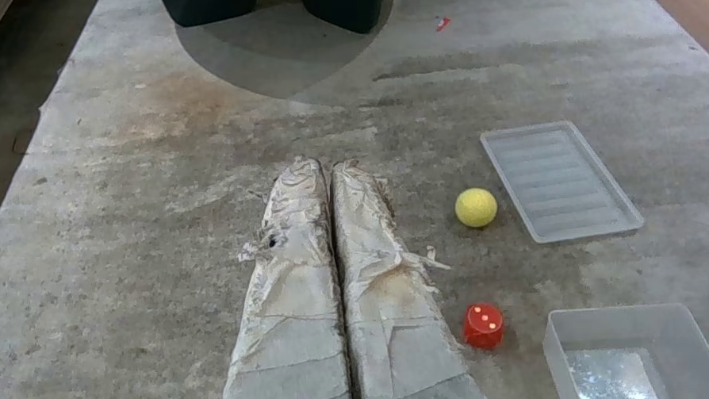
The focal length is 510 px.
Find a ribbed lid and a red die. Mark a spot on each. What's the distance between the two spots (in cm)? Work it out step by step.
Ribbed lid: at (557, 178), depth ≈ 91.0 cm
Red die: at (484, 326), depth ≈ 69.6 cm
Gap across the image ≈ 30.7 cm
Depth gap = 91.0 - 69.6 = 21.4 cm
Distance = sqrt(gap across the image^2 + depth gap^2) = sqrt(30.7^2 + 21.4^2) = 37.4 cm
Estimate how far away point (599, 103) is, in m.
1.023
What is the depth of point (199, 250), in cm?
90.8
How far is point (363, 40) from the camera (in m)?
1.265
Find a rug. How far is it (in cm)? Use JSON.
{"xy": [185, 183], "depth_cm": 101.8}
